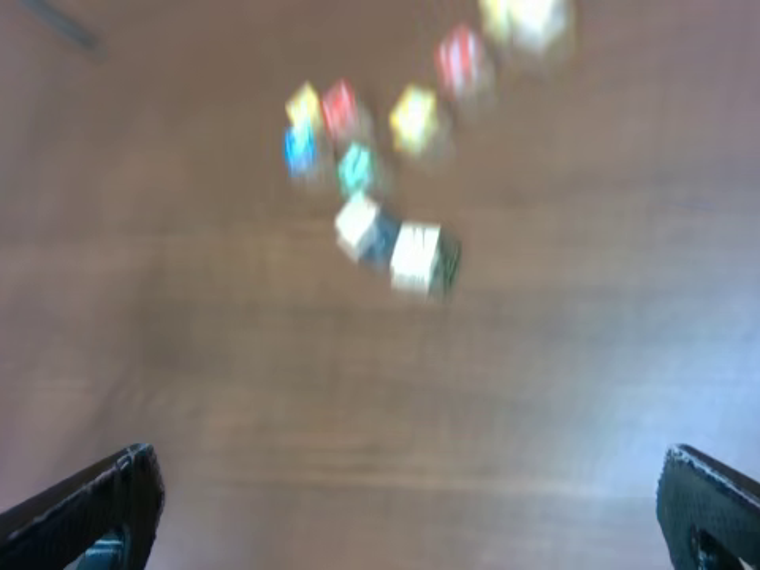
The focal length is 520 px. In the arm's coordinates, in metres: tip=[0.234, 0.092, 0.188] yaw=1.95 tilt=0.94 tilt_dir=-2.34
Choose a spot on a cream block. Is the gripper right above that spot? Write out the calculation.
Cream block: pixel (420, 258)
Where the gripper would land: (601, 491)
Offset right in the image ≈ -0.085 m
Offset up in the image ≈ 0.134 m
Image right, in the arm's axes = (cos(yaw), sin(yaw)) = (cos(1.95), sin(1.95)) = (-0.370, 0.929)
Image up, in the arm's axes = (-sin(yaw), cos(yaw)) = (-0.929, -0.370)
Move = offset right * image right + offset up * image up = -0.085 * (-0.370, 0.929) + 0.134 * (-0.929, -0.370) = (-0.093, -0.129) m
New position = tip + move = (0.234, 0.092) + (-0.093, -0.129) = (0.141, -0.037) m
Distance to move = sqrt((-0.093)^2 + (-0.129)^2) = 0.159 m
Lined up (within 0.02 m)? 0.159 >= 0.02, so no
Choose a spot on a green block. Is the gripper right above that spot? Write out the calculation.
Green block: pixel (357, 167)
Where the gripper would land: (601, 491)
Offset right in the image ≈ -0.139 m
Offset up in the image ≈ 0.221 m
Image right, in the arm's axes = (cos(yaw), sin(yaw)) = (cos(1.95), sin(1.95)) = (-0.370, 0.929)
Image up, in the arm's axes = (-sin(yaw), cos(yaw)) = (-0.929, -0.370)
Move = offset right * image right + offset up * image up = -0.139 * (-0.370, 0.929) + 0.221 * (-0.929, -0.370) = (-0.154, -0.211) m
New position = tip + move = (0.234, 0.092) + (-0.154, -0.211) = (0.080, -0.119) m
Distance to move = sqrt((-0.154)^2 + (-0.211)^2) = 0.261 m
Lined up (within 0.02 m)? 0.261 >= 0.02, so no
